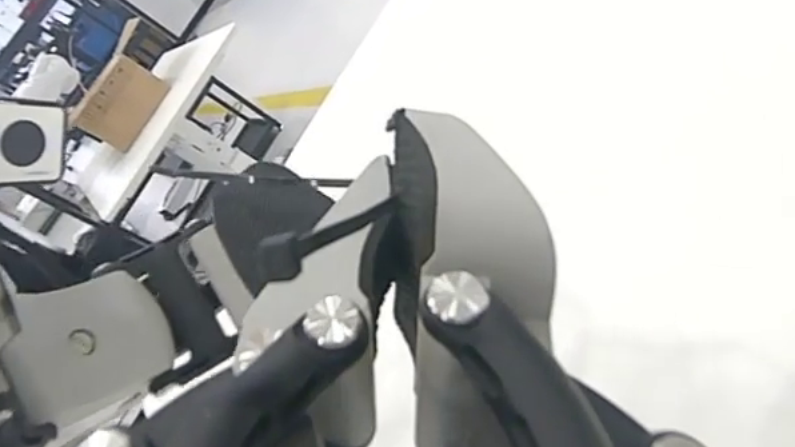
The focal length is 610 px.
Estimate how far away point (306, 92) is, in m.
2.626
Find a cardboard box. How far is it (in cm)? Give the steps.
Pixel: (122, 100)
Edges: (97, 137), (143, 68)
Span in pixels = √((143 - 97)² + (137 - 68)²) = 83 px
Real span ≈ 22.5 cm
Depth = focal length × real span / span in pixels = 610 × 22.5 / 83 = 165.4 cm
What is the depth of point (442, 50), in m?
0.535
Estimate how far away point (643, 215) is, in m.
0.289
